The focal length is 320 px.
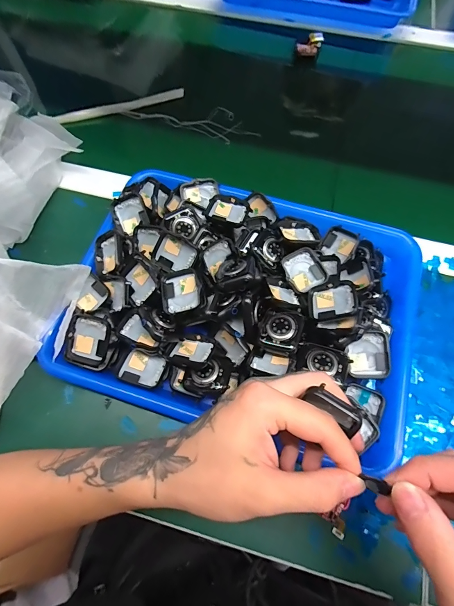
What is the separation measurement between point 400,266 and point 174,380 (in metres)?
0.26

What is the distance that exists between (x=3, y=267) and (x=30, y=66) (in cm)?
80.7

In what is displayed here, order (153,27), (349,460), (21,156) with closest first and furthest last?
(349,460) → (21,156) → (153,27)

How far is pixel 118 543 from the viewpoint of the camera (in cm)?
39.3

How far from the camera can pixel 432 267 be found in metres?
0.36

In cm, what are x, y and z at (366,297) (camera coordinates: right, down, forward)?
(13.3, -0.6, 30.5)

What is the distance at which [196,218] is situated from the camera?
0.33m

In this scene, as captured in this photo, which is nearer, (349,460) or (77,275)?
(349,460)

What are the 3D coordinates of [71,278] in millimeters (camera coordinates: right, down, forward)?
(-145, -23, 297)

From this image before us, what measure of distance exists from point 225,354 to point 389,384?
150 millimetres

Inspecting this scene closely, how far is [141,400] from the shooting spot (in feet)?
0.93

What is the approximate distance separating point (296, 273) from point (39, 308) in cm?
24.8

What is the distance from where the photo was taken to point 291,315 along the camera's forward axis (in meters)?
0.29

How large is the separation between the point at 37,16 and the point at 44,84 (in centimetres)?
27.8

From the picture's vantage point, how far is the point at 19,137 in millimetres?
345

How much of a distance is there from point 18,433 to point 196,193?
0.30 m

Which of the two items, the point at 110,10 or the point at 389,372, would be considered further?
the point at 110,10

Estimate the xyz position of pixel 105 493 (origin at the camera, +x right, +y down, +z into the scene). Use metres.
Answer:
(-0.075, 0.117, 0.197)

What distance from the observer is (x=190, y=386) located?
11.32 inches

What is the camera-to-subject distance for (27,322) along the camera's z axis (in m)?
0.29

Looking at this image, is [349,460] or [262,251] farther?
[262,251]

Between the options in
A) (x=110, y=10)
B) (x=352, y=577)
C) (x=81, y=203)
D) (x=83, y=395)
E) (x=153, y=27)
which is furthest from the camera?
(x=153, y=27)

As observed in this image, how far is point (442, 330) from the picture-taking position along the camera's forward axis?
12.91 inches
